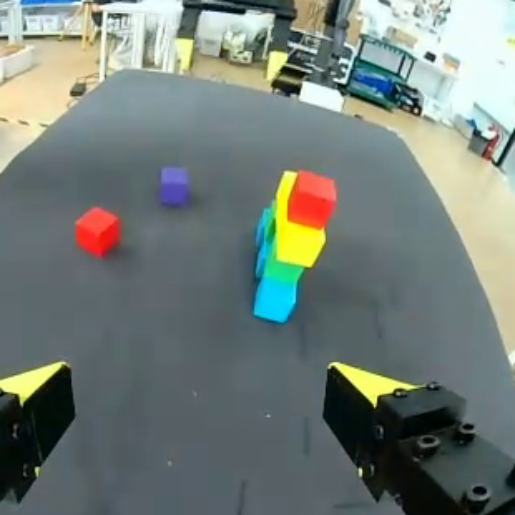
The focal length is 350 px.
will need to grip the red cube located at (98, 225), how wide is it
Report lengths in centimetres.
Maybe 4.0 centimetres.
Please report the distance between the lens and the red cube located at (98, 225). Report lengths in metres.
About 0.313 metres.
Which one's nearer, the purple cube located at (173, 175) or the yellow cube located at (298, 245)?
The yellow cube sits closer.
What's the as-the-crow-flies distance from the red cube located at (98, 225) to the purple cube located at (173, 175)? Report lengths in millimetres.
~113 millimetres
